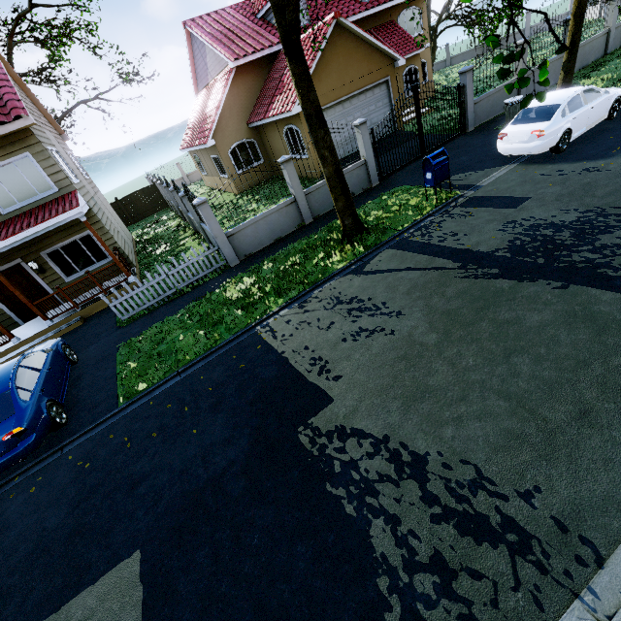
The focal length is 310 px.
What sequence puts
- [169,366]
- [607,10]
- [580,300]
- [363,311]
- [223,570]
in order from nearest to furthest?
[223,570] → [580,300] → [363,311] → [169,366] → [607,10]

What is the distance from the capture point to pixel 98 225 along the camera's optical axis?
12664mm

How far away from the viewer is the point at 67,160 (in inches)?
553

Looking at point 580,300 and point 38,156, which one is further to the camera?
point 38,156

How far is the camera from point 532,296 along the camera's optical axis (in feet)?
18.5

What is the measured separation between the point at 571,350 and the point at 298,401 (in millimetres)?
4315

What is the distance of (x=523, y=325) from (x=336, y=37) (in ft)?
51.7

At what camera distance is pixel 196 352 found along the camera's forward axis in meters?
7.79

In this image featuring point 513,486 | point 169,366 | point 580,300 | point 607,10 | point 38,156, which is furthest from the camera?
point 607,10

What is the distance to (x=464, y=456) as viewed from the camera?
3.96 meters

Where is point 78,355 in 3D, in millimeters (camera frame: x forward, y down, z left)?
(9836, 1429, 7362)

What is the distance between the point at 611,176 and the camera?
7.79 meters

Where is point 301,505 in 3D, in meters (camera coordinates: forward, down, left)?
(4.16, 2.61, 0.12)

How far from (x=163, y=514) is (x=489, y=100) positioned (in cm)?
1934

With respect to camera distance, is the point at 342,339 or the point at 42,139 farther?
the point at 42,139

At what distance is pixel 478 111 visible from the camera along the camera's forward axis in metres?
14.4

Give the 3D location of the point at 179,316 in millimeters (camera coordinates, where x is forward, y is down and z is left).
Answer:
(9344, 190, 3927)

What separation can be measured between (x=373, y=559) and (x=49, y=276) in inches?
591

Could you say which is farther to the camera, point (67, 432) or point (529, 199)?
point (529, 199)

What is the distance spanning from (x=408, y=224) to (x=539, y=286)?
14.8 ft

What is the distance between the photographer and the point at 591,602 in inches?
108

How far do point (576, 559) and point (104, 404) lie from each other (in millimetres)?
8764

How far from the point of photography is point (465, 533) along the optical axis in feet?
11.1
